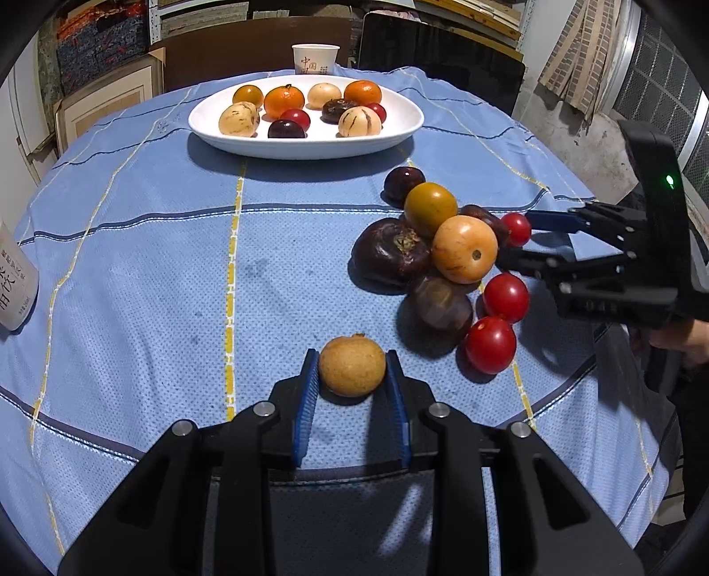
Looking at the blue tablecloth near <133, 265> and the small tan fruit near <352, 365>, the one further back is the blue tablecloth.
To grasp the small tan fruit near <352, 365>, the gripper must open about 0.028m.
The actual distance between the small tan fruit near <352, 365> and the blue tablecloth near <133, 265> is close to 0.160m.
